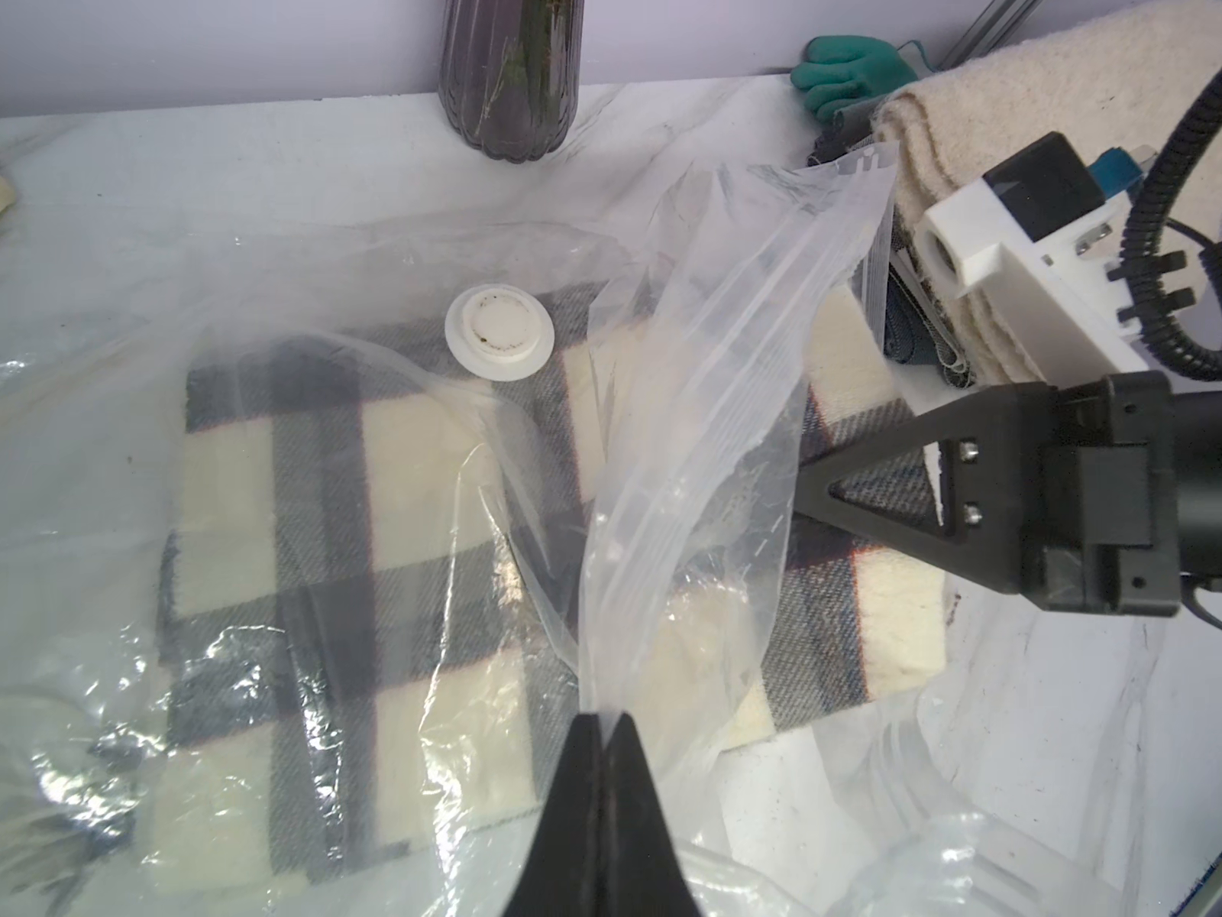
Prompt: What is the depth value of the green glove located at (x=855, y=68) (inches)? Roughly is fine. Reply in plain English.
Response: The z-distance from the camera to the green glove located at (x=855, y=68) is 21 inches.

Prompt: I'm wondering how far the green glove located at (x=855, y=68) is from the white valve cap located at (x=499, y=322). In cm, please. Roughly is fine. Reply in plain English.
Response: The estimated distance from the green glove located at (x=855, y=68) to the white valve cap located at (x=499, y=322) is 51 centimetres.

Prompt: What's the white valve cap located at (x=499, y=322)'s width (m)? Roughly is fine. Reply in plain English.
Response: A grasp on the white valve cap located at (x=499, y=322) requires a jaw opening of about 0.06 metres.

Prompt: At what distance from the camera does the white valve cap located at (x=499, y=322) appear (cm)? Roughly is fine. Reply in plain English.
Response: The depth of the white valve cap located at (x=499, y=322) is 28 centimetres.

